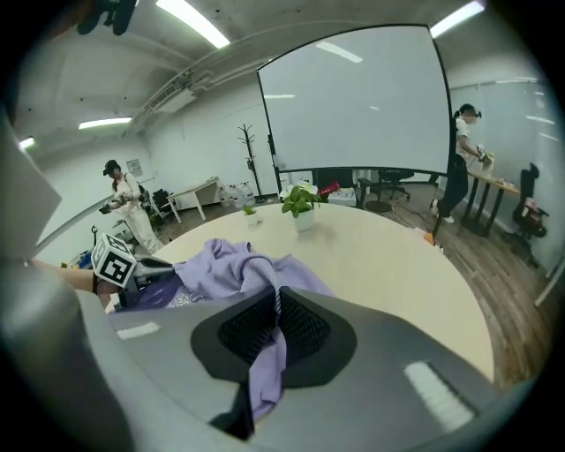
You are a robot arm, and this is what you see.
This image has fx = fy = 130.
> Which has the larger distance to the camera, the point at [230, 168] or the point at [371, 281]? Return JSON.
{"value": "point at [230, 168]"}
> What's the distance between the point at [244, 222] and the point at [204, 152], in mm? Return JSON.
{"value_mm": 3398}
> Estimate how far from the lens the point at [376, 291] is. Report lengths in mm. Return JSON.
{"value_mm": 193}
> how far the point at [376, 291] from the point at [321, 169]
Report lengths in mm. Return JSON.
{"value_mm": 850}
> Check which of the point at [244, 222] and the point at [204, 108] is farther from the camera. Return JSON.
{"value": "point at [204, 108]"}
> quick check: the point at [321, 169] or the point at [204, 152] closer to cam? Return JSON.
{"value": "point at [321, 169]"}
